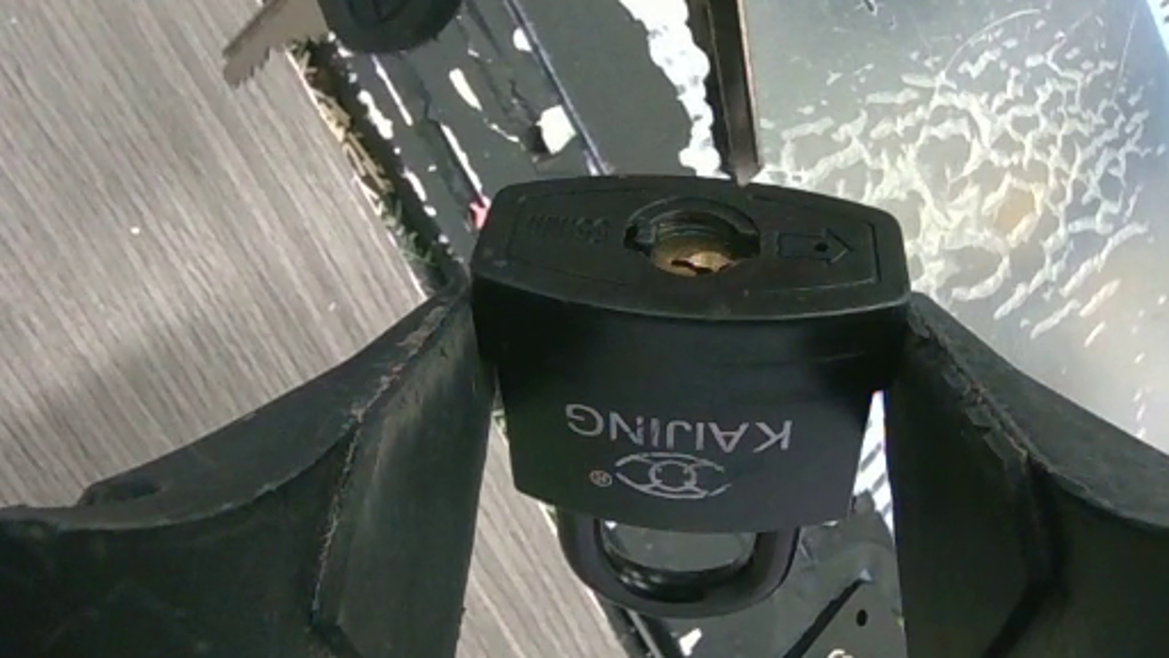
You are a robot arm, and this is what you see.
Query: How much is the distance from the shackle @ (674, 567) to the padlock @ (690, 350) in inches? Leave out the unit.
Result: 2.8
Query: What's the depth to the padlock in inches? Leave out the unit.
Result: 4.8
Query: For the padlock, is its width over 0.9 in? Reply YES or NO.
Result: YES
